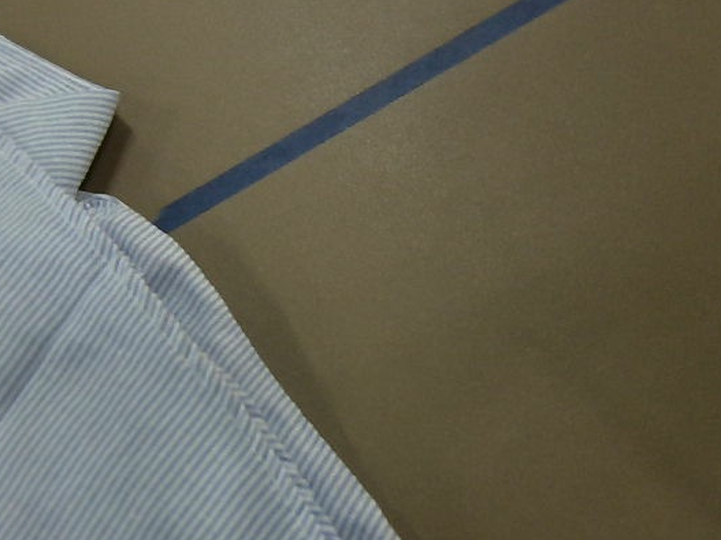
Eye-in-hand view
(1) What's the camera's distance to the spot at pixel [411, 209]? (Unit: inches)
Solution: 7.8 inches.
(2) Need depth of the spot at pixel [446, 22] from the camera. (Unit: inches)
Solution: 8.9 inches.
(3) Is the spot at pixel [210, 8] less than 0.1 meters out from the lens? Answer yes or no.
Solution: No.
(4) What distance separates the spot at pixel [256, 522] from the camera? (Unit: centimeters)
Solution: 16.2 centimeters.
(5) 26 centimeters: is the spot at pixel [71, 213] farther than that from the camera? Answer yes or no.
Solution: No.
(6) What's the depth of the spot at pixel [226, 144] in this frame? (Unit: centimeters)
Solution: 21.7 centimeters.
